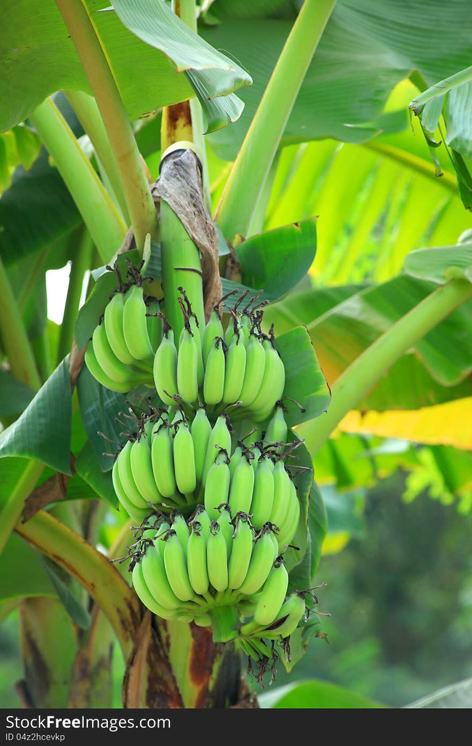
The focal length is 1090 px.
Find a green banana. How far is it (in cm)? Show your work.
Position in the image: (166, 367)
Opposite edges: (166, 320), (166, 403)
Size in pixels = 403 - 320 = 83 px
Real size: about 11.6 cm
Depth = focal length * real size / size in pixels = 1090 * 11.6 / 83 = 152.3 cm
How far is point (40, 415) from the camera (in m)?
1.650
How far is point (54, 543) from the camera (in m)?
1.930
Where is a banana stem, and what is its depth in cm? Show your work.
Position in the image: (80, 179)
Opposite edges: (42, 104), (115, 250)
Size in pixels = sqrt((115 - 42)^2 + (250 - 104)^2) = 163 px
Real size: about 28.2 cm
Depth = focal length * real size / size in pixels = 1090 * 28.2 / 163 = 188.6 cm
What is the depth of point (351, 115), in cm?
224.3
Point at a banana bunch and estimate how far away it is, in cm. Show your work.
Position in the image: (206, 472)
Opposite edges: (118, 453), (295, 491)
Size in pixels = sqrt((295 - 118)^2 + (491 - 453)^2) = 181 px
Real size: about 24.7 cm
Depth = focal length * real size / size in pixels = 1090 * 24.7 / 181 = 148.7 cm
